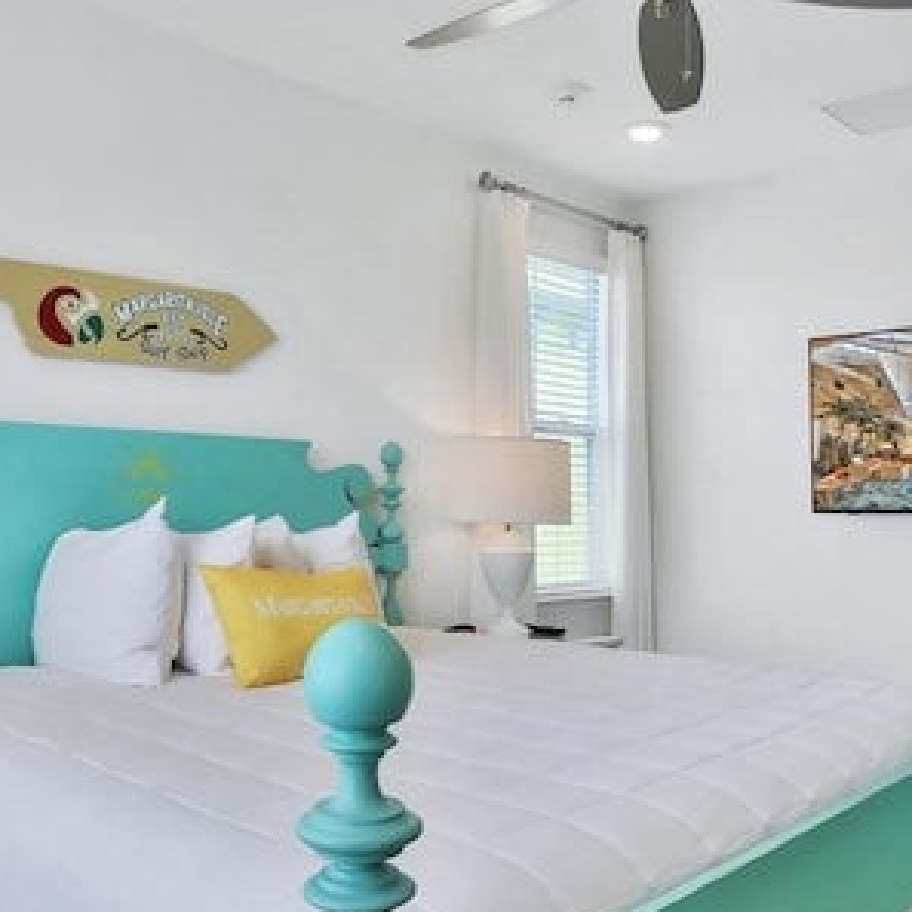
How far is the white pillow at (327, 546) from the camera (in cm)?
317.2
